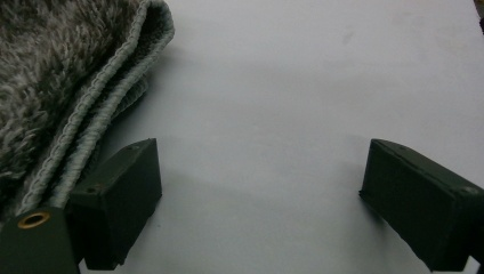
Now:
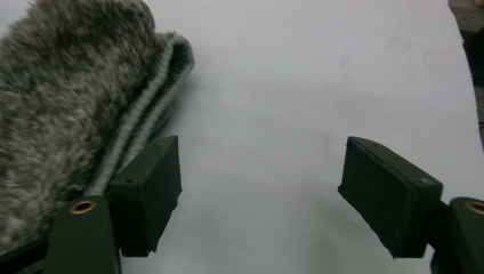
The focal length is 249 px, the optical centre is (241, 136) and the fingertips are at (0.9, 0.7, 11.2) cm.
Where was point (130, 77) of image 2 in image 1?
[90, 40]
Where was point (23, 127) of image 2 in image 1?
out of view
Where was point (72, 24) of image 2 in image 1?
out of view
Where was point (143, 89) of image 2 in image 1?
[108, 58]
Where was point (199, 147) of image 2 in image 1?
[181, 134]
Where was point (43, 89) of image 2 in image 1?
out of view
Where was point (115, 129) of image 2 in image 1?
[71, 104]
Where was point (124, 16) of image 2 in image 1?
out of view
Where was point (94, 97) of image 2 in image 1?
[39, 62]
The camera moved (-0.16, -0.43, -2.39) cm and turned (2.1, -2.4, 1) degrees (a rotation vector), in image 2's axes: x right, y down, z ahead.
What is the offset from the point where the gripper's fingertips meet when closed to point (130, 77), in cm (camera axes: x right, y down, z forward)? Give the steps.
In image 1: (90, 40)
Lens distortion: small
With the camera's turn undone = (90, 40) rotated by (-2.1, 2.4, -1) degrees = (104, 55)
Parallax in x = 104 − 130 = -26 px
Pixels from centre = 104 − 241 = -137 px
Depth = (focal length × move right − pixels from centre × move ahead) / parallax = (249 × (-0.16) − (-137) × (-2.39)) / (-26) = (-39.84 − 327.43) / (-26) = -367.27 / (-26) = 14.1 cm
Right of the camera = (x − centre x) × depth / focal length = (130 − 241) × 14.1 / 249 = -6.3 cm
Down from the camera = (y − centre y) × depth / focal length = (77 − 136) × 14.1 / 249 = -3.3 cm
Offset = (right, down, depth) − fingertips = (-6.3, -3.3, 14.1) − (0.9, 0.7, 11.2) = (-7.2, -4.0, 2.9) cm
Would the fingertips close on that exact spot? no
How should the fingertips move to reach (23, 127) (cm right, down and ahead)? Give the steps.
In image 1: out of view, so can't triangulate
Depth ≈ 10.7 cm
Right of the camera = (x − centre x) × depth / focal length = (23 − 241) × 10.7 / 249 = -9.4 cm
Down from the camera = (y − centre y) × depth / focal length = (127 − 136) × 10.7 / 249 = -0.4 cm
Offset = (right, down, depth) − fingertips = (-9.4, -0.4, 10.7) − (0.9, 0.7, 11.2) = (-10.3, -1.1, -0.5) cm
Would the fingertips close on that exact spot? no
